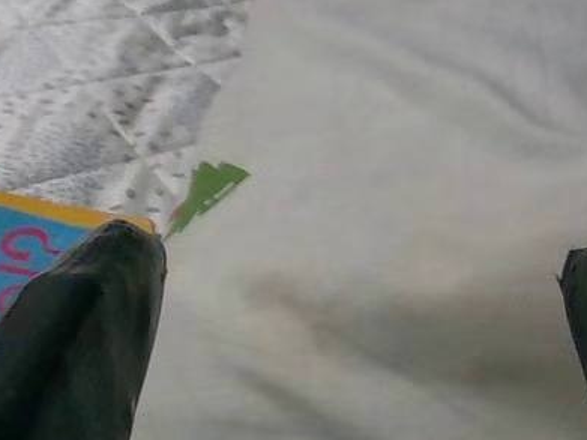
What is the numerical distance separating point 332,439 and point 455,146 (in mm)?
90

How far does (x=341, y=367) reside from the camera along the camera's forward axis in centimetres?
15.5

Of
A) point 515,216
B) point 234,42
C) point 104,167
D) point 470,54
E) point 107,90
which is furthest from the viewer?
point 234,42

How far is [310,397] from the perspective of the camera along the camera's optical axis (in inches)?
6.25

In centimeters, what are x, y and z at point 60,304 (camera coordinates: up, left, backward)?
(-0.9, 2.6, -6.9)

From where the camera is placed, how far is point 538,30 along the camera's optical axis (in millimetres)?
210

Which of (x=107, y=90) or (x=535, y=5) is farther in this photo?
(x=107, y=90)

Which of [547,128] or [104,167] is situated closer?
[547,128]

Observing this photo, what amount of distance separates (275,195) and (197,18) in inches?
16.57

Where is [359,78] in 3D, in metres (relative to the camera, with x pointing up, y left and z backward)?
(0.053, -0.025, -0.231)

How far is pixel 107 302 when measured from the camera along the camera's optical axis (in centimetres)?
7.5

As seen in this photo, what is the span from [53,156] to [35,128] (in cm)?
3.5

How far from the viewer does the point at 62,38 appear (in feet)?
1.704

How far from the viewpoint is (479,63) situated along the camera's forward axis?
20.6 cm

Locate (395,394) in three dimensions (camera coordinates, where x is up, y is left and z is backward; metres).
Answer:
(-0.043, -0.025, -0.147)

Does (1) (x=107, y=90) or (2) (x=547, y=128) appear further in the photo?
(1) (x=107, y=90)

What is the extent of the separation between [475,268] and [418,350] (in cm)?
2.4

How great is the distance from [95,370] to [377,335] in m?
0.092

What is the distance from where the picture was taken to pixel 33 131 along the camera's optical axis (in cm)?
41.5

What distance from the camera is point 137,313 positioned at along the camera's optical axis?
8.8 cm

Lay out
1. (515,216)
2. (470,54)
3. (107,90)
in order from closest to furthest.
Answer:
(515,216) < (470,54) < (107,90)

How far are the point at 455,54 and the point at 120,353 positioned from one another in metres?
0.174

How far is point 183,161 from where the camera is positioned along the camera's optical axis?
0.412m
